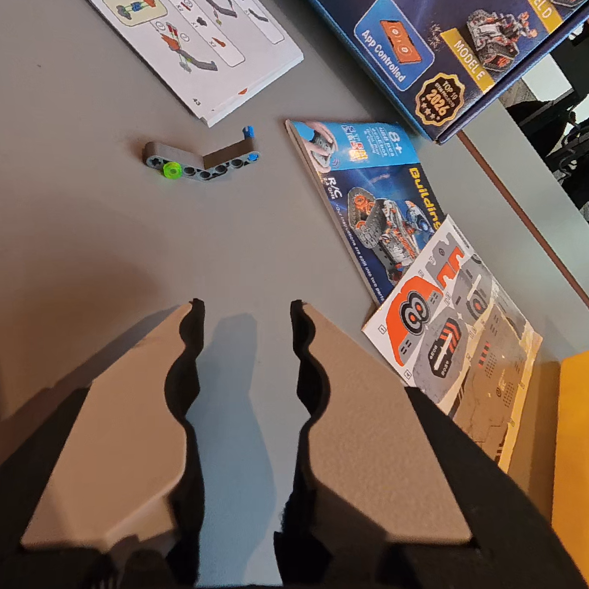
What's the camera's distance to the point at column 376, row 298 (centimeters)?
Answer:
approximately 23.8 cm
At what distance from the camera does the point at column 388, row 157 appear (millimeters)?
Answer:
approximately 306 mm
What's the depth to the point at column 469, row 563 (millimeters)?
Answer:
approximately 58 mm
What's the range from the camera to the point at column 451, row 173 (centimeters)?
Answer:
approximately 37.5 cm
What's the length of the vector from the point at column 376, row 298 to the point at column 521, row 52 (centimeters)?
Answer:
approximately 18.7 cm
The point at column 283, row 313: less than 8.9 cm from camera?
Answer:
no
